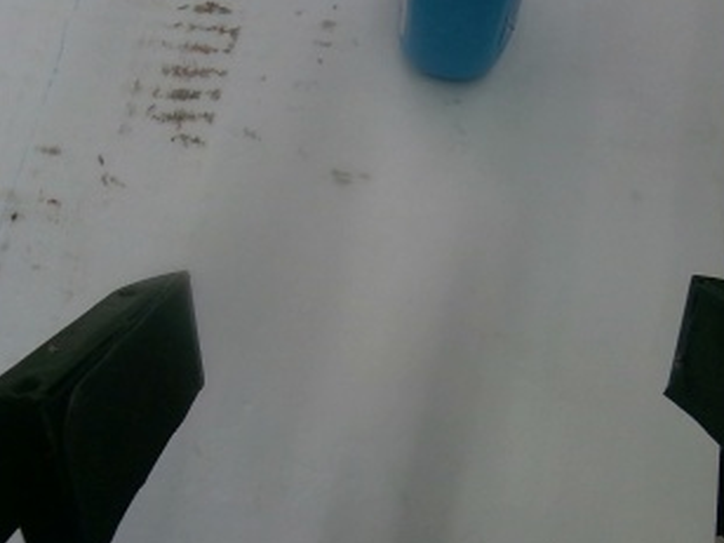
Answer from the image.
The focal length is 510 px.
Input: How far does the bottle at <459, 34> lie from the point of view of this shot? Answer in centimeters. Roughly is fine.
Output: Around 20 centimeters.
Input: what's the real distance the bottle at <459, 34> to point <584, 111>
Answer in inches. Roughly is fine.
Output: roughly 3 inches
